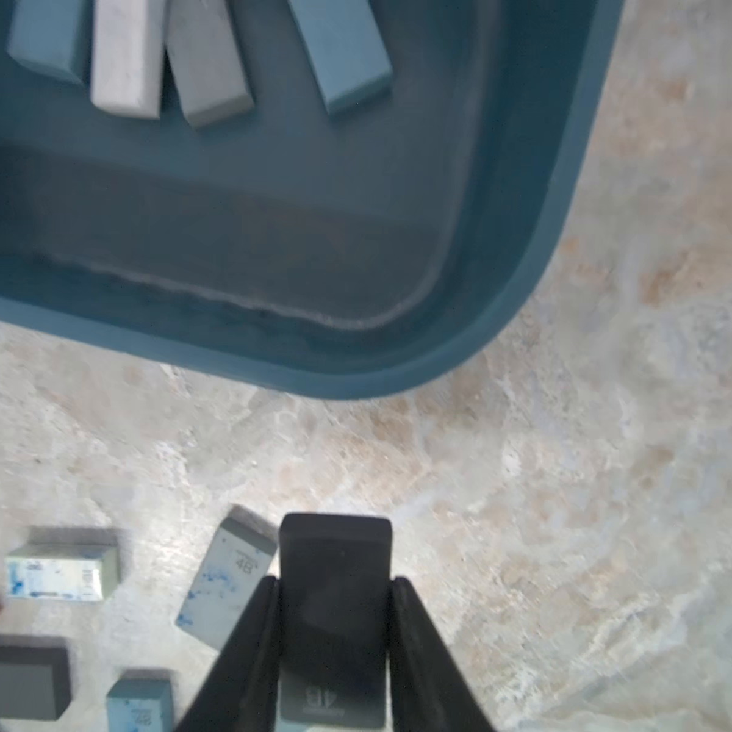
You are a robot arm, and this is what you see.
If a tape measure were stretched from the dark eraser at 13,682 to the light-blue eraser at 139,705, which way would it unroll in the image, right or left?
Right.
Measuring sideways from the light-blue eraser at 139,705, which edge of the frame, right or left, could a ruler reach only in the longest distance?
Right.
Sliding a ruler held flat across the picture from its top edge downward, which of the white eraser at 122,77 or the dark eraser at 13,682 does the ruler reach first?
The white eraser.
Swiping on a touchscreen showing this image from the white eraser at 122,77 straight over to the grey-blue eraser at 338,24, would the swipe go right or left?
Right.
If the picture stays fixed, which way must the frame move to put the dark eraser at 13,682 in the centre, left or right?
Left.
Which direction, left or right, should a viewer glance to move from the grey-blue eraser at 338,24 over to the white eraser at 122,77 in this picture?
Left.
